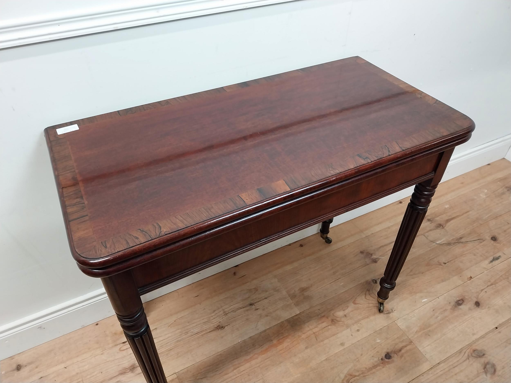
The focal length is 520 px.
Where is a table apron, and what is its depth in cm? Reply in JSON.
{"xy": [280, 224], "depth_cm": 111.3}
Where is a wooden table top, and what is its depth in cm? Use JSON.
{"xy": [232, 152], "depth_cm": 113.1}
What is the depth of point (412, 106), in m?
1.270
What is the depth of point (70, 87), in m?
1.225
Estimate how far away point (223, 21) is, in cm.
131.0
